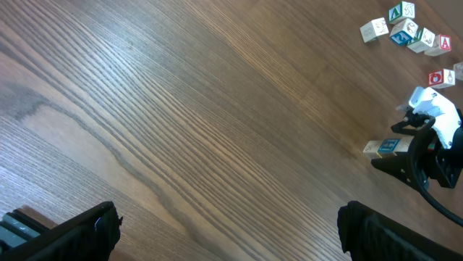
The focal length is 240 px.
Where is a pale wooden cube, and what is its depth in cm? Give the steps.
Pixel: (422, 43)
Endpoints: (415, 36), (430, 48)
Apparent span = √((430 − 415)² + (48 − 36)²) = 19 px
True span ≈ 3.8 cm
Distance from the camera = focal length × true span ÷ apparent span = 240 × 3.8 ÷ 19 = 48.0 cm
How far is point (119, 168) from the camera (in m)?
0.319
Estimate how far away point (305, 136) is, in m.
0.398
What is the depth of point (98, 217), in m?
0.082
